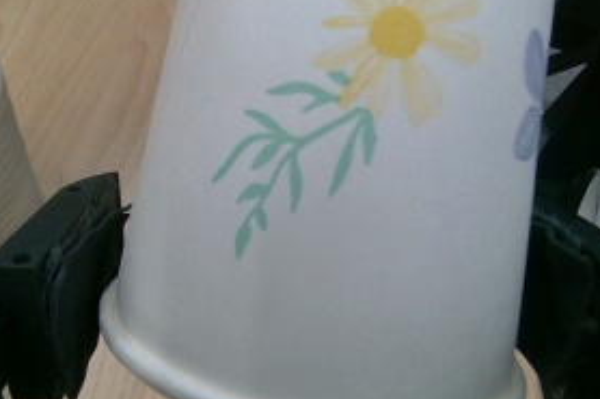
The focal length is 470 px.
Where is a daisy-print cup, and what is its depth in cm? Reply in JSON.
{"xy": [311, 303], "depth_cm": 6.2}
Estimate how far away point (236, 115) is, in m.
0.065
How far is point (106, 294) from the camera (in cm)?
8.4
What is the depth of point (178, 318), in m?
0.069
